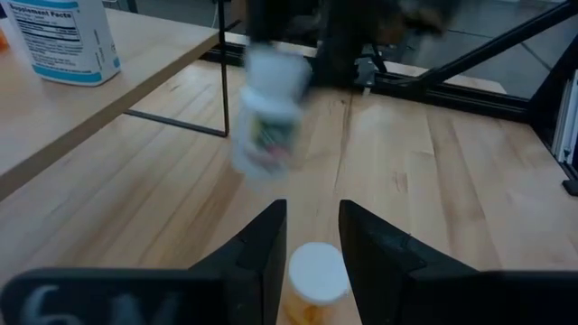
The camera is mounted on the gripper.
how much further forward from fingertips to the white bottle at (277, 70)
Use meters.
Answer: 0.108 meters more.
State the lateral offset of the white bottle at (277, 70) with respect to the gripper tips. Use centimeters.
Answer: Just about 1.9 centimeters to the left.
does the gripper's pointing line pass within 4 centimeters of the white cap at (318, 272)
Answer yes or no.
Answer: no
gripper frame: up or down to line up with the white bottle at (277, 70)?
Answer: Move the gripper up.
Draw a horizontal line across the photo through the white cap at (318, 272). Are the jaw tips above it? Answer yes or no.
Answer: Yes.
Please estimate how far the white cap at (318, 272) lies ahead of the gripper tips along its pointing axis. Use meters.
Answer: Roughly 0.071 meters ahead of the tips.
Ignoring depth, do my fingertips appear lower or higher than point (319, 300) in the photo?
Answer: The fingertips are higher in the photo.
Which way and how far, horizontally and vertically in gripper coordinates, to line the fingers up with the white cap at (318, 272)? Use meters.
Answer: Shift 0.009 meters to the right and 0.085 meters down.
